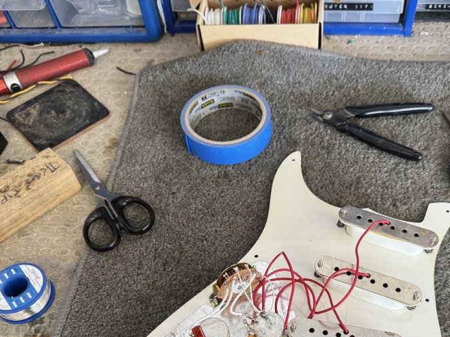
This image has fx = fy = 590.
The vector from the black handled pliers at (368, 135) to the black handled scissors at (113, 212) has a length of 26.4cm.
Measured from the camera, pixel (407, 199) is 56.8cm away.
Along the camera's viewing axis, the blue masking tape roll is 63.3cm out.
